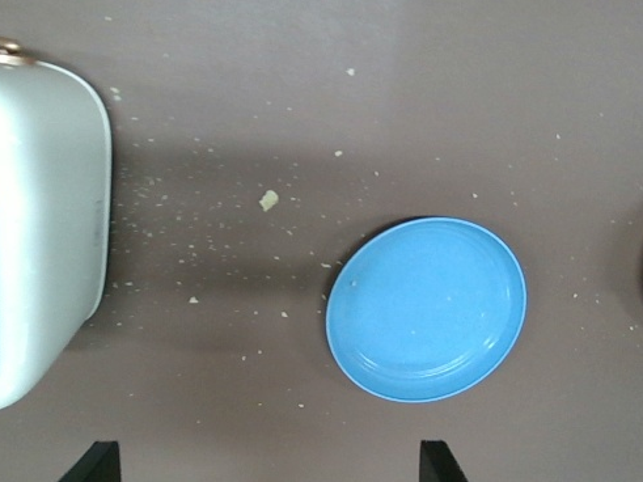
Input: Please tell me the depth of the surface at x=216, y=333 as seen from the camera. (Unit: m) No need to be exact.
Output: 0.50
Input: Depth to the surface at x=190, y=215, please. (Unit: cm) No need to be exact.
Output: 46
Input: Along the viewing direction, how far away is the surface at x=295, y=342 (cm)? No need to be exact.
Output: 51
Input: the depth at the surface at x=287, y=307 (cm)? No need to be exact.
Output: 50
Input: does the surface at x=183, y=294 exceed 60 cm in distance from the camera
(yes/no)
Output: No
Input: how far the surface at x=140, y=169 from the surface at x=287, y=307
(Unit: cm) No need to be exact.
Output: 19
